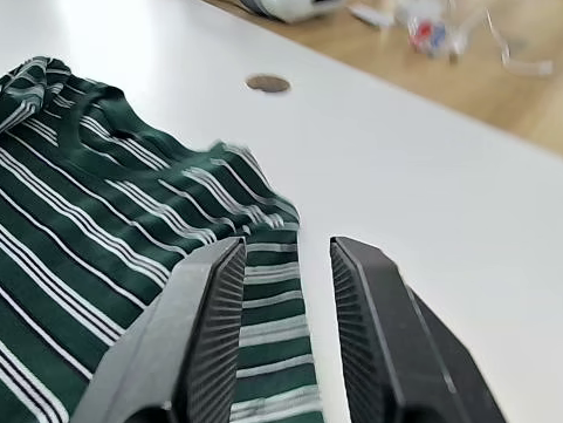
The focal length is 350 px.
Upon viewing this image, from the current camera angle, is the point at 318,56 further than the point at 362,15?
No

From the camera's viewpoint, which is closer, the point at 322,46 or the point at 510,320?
the point at 510,320

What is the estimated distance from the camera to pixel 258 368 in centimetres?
16.8

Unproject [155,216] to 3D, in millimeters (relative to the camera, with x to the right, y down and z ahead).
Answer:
(-78, 3, 223)

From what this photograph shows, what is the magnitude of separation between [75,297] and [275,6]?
0.495 metres

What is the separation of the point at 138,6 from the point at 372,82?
355 mm

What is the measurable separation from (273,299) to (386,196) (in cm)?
13.3

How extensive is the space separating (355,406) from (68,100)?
331 millimetres

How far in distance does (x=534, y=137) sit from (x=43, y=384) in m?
0.465

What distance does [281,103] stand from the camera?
0.366 meters

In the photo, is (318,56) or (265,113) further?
(318,56)

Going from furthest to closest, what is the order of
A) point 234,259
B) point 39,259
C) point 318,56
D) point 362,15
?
point 362,15 → point 318,56 → point 39,259 → point 234,259

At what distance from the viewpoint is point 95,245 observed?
207 millimetres

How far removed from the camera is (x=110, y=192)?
23.9 cm

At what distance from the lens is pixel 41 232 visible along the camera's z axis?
21.0 centimetres

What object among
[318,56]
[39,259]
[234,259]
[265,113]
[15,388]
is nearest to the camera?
[234,259]

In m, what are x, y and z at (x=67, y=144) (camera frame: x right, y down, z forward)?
(-0.158, -0.049, 0.270)

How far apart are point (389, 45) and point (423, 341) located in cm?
56.4

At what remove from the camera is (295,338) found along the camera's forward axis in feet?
0.594

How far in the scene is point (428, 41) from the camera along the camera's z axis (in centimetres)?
52.7

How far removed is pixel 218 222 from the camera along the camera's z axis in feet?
0.744

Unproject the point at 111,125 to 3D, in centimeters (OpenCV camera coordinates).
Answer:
(-13.4, -6.7, 28.9)

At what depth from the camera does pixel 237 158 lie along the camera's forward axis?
0.831 ft
